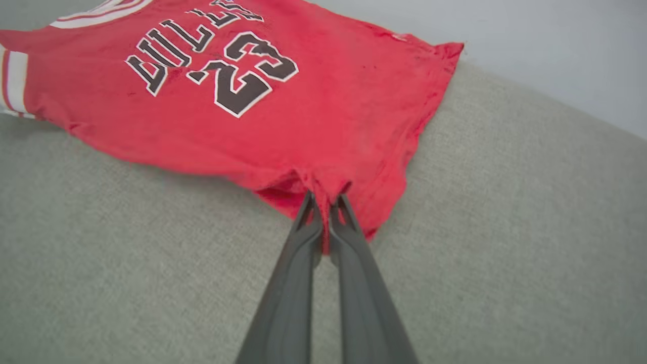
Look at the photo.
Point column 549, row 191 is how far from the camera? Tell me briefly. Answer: About 19.7 cm from the camera.
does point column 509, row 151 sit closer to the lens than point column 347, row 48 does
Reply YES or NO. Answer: YES
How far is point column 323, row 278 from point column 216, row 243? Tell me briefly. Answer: approx 7.5 cm
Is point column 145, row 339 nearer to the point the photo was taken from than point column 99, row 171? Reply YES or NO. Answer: YES
